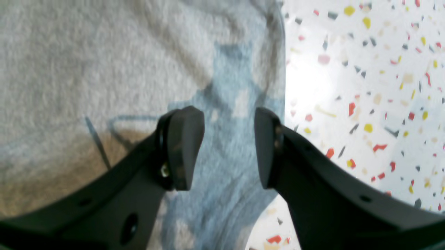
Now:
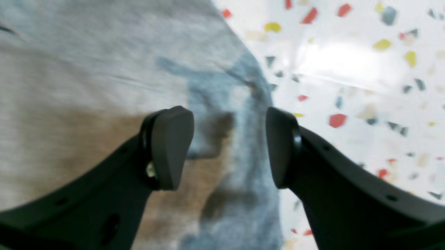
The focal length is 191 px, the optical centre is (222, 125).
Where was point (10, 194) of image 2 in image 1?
[15, 89]
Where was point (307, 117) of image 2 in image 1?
[306, 57]
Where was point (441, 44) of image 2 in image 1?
[380, 25]
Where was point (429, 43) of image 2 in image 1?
[374, 23]
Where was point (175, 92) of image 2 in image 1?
[213, 17]
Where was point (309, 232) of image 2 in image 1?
hidden
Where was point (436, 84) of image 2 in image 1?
[379, 50]
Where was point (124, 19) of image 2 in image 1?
out of view
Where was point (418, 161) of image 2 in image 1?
[371, 100]
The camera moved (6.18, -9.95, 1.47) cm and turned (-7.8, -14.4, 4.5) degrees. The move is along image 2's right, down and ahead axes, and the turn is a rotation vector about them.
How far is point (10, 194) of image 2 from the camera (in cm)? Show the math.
In image 1: (15, 89)
Lens distortion: too large to triangulate
Depth by eye: about 16.2 cm
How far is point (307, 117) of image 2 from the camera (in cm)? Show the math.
In image 1: (306, 57)
Lens distortion: small
Corrected for the turn = (306, 57) rotated by (7.8, 14.4, -4.5) degrees = (372, 1)
Disparity in y = 1 - 117 = -116 px
Pixels from centre = 1 - 125 = -124 px
Depth = (focal length * move down - pixels from centre * move ahead) / disparity = (191 * (-9.95) - (-124) * 1.47) / (-116) = (-1900.45 - (-182.28)) / (-116) = -1718.17 / (-116) = 14.8 cm
